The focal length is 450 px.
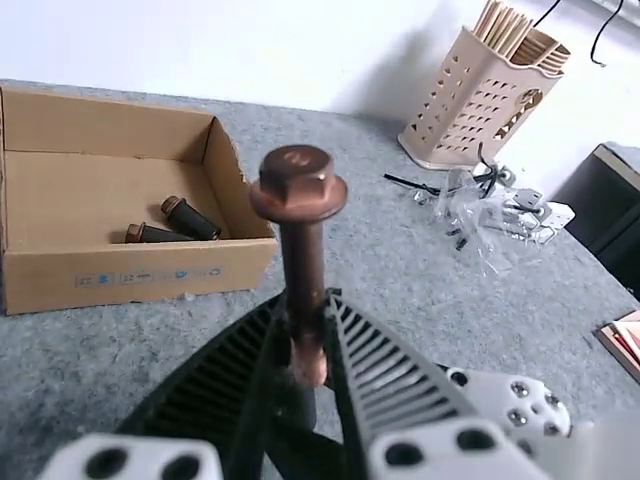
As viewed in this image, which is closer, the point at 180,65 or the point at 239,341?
the point at 239,341

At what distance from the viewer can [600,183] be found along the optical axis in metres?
1.15

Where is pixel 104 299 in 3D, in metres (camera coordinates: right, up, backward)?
(-0.127, -0.035, -0.265)

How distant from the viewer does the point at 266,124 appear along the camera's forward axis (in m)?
0.50

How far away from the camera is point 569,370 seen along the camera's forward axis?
0.40m

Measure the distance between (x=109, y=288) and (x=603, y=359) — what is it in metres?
0.44

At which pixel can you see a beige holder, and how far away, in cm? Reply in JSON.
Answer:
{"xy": [480, 95], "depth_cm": 52.3}

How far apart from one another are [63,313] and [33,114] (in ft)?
0.49

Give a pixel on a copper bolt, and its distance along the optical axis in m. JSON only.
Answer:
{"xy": [301, 191], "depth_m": 0.092}

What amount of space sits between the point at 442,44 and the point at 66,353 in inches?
21.91

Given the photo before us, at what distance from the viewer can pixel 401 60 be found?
1.899 feet

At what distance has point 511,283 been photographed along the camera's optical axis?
46.6cm

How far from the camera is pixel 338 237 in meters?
0.41

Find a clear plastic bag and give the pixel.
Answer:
(490, 210)

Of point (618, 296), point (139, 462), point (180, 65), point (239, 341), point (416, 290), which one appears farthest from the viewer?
point (618, 296)

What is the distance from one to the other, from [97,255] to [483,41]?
495mm

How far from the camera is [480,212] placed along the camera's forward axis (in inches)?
20.08

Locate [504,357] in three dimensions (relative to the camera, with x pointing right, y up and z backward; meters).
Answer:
(0.152, -0.097, -0.378)

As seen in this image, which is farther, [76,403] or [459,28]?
[459,28]

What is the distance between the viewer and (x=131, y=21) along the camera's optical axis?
39.7 cm
